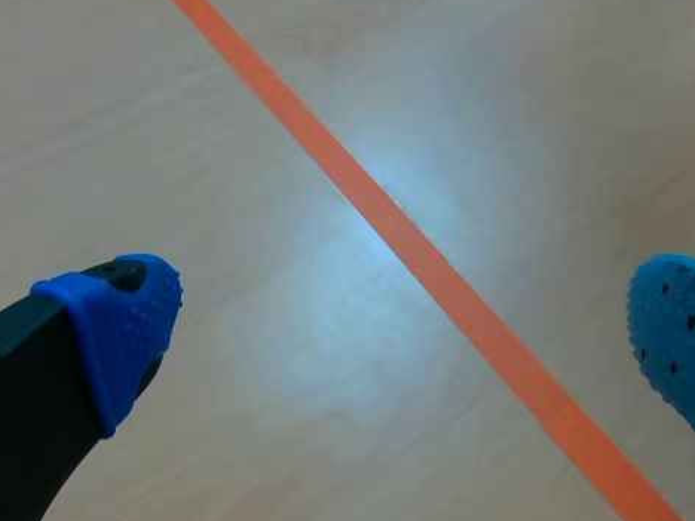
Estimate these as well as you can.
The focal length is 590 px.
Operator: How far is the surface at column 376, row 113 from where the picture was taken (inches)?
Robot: The camera is 13.6 inches from the surface at column 376, row 113.
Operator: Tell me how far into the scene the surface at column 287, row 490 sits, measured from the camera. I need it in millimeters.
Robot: Close to 249 millimeters.
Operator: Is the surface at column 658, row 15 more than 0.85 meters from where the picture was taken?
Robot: No
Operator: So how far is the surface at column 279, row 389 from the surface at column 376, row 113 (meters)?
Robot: Close to 0.171 meters.
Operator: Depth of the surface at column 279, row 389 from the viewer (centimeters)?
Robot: Its depth is about 27.0 centimeters.
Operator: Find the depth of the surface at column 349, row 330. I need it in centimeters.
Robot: 28.2 centimeters or so.
